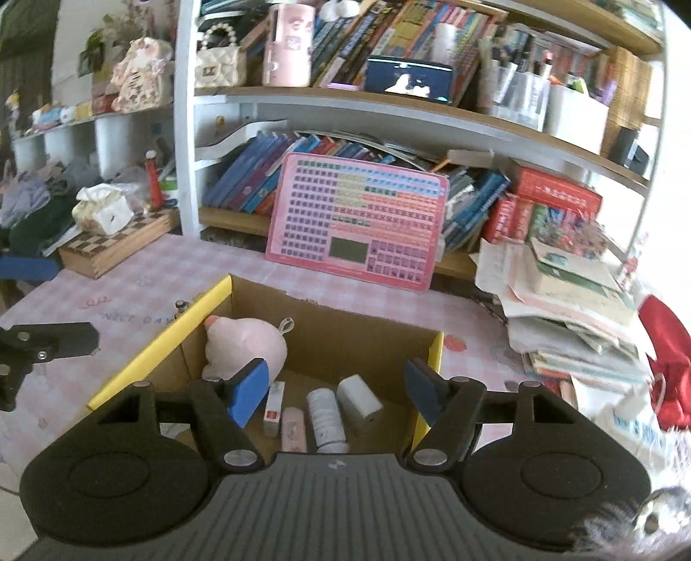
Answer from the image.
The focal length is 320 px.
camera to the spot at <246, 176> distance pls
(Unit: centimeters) Roughly 68.3 cm from the viewpoint.
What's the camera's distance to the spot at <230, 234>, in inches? That's 29.9 in.
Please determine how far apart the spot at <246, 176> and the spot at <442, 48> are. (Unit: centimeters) That's roughly 49.4 cm.
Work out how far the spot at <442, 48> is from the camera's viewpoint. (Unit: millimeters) I'd estimate 421 mm.
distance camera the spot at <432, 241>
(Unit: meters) The camera is 0.566 m from the spot at <432, 241>.
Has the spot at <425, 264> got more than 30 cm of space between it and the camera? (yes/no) yes
